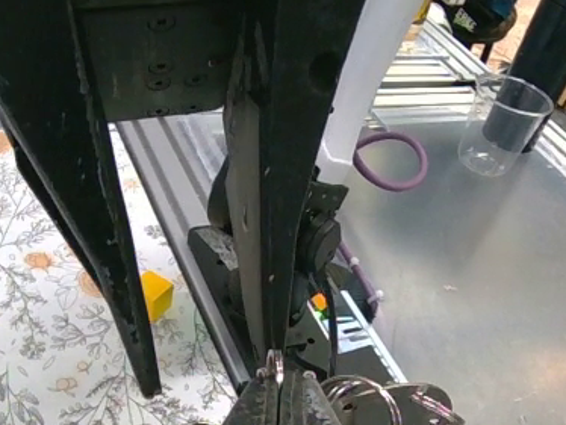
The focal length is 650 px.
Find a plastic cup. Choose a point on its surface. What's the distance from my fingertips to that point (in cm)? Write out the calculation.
Where the fingertips would meet: at (287, 391), depth ≈ 14.9 cm
Plastic cup: at (509, 112), depth ≈ 70.6 cm
Ahead = object depth - fingertip depth = 70.6 - 14.9 = 55.7 cm
Right of the fingertips ≈ 23.4 cm
Down from the fingertips ≈ -23.3 cm
Total distance = sqrt(ahead^2 + right^2 + down^2) = sqrt(55.7^2 + 23.4^2 + (-23.3)^2) = 64.8 cm
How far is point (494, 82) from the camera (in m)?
0.748
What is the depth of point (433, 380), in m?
0.523
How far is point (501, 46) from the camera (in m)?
1.750
